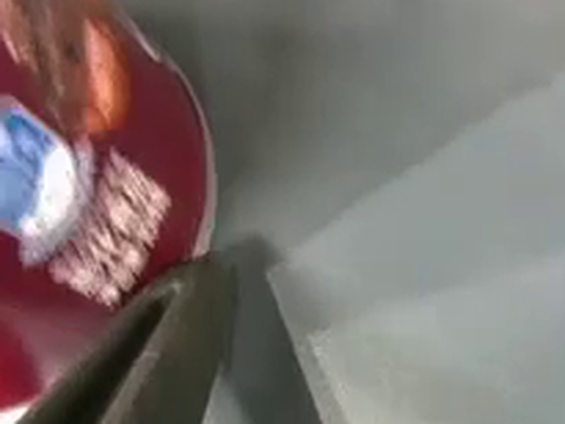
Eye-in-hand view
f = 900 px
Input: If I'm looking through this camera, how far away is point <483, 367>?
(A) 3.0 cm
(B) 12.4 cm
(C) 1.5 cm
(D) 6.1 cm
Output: B
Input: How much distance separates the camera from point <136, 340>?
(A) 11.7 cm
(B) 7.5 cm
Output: A
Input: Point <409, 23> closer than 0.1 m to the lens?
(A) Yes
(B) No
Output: B
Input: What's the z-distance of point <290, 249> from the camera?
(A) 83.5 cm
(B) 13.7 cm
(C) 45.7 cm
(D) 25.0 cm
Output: B
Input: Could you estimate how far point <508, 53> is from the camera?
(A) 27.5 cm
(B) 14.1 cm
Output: B
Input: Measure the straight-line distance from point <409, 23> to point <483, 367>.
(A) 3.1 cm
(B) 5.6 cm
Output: B
